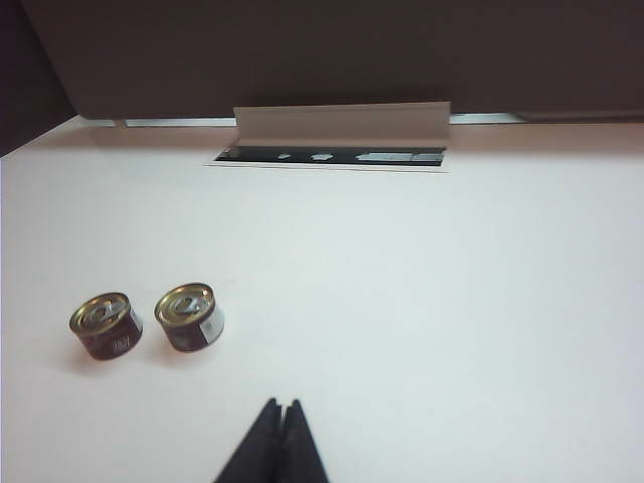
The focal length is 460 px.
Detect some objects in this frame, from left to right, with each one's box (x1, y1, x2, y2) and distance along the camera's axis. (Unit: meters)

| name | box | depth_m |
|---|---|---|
| small tin can | [69, 293, 142, 360] | 0.418 |
| small tin can | [154, 283, 223, 352] | 0.414 |

